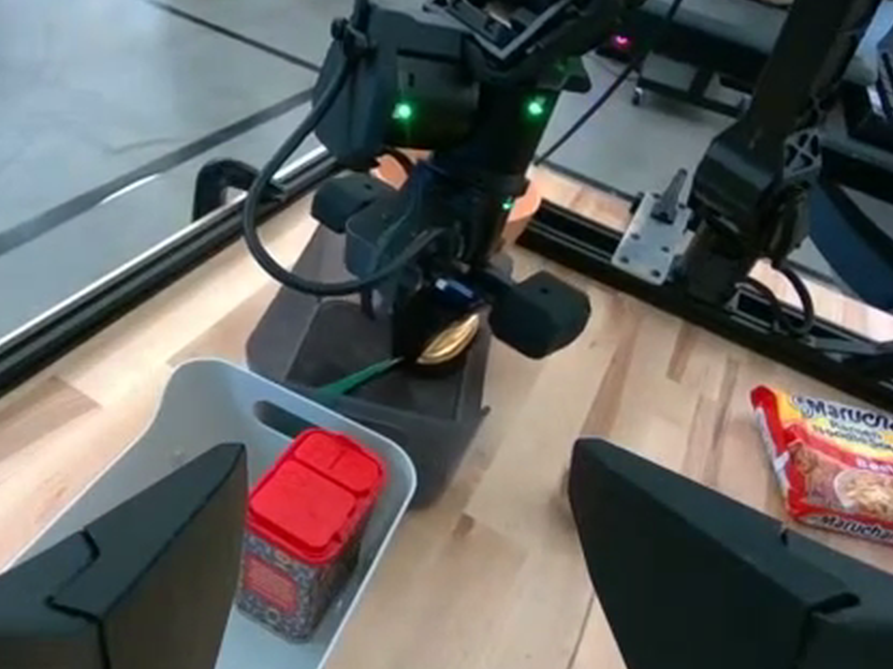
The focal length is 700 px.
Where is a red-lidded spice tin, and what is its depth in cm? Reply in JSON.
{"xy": [312, 498], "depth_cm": 30.8}
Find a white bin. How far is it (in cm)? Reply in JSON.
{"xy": [226, 406], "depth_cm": 38.4}
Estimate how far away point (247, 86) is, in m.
3.069
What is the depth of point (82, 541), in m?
0.072
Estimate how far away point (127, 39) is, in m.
3.221
